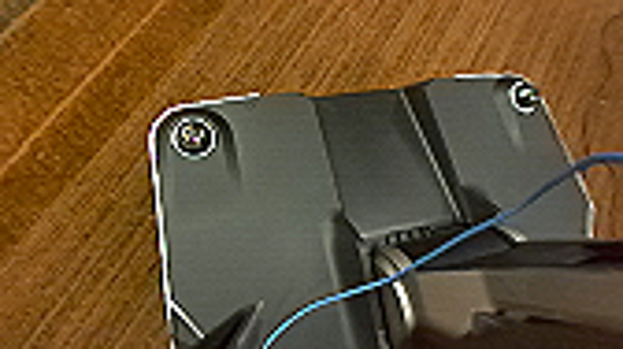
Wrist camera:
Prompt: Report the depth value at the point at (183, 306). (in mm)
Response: approx. 381 millimetres

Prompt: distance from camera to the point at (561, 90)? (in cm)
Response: approx. 101.2 centimetres

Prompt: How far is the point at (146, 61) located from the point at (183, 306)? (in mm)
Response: approx. 552 millimetres

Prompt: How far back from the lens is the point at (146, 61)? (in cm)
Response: approx. 71.4 centimetres

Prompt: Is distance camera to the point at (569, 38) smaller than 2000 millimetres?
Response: yes

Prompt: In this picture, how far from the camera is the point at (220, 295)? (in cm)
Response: approx. 38.9 centimetres

